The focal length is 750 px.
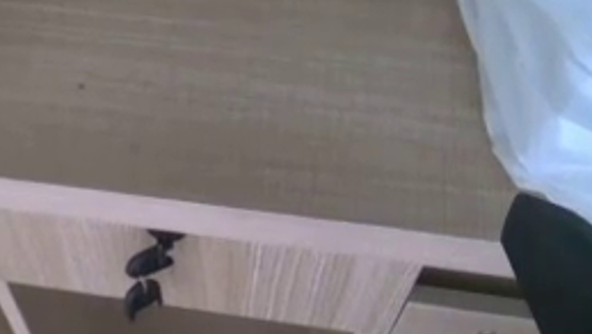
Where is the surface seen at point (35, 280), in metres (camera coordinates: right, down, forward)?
(-0.177, 0.076, 0.483)

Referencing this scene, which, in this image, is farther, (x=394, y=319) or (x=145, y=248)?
(x=394, y=319)

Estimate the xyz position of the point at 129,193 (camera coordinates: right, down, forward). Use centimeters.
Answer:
(-8.4, 1.3, 36.8)

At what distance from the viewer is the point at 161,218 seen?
1.245 ft

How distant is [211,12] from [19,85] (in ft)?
0.406

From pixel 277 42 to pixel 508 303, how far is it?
0.212 meters

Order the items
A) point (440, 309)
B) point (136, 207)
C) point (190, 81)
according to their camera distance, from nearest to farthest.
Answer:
point (136, 207), point (190, 81), point (440, 309)

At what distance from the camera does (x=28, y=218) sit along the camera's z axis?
0.419 meters

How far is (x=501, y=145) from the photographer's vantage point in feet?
1.312

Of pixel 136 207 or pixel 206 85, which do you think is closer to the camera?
pixel 136 207

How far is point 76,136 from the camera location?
385 millimetres

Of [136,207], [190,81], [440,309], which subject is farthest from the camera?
[440,309]

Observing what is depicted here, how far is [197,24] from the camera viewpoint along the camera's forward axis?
448 millimetres

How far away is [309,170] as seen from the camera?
39.4 cm

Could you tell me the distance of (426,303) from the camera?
473mm

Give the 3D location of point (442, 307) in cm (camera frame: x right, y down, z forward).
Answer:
(8.7, 8.7, 47.4)

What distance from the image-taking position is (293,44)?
449mm

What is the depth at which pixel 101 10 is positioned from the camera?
443 millimetres

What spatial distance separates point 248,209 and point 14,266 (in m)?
0.195

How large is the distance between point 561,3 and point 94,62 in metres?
0.232

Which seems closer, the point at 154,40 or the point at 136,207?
the point at 136,207

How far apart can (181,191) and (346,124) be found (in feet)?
0.324

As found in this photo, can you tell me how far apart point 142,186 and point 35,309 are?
0.296 metres
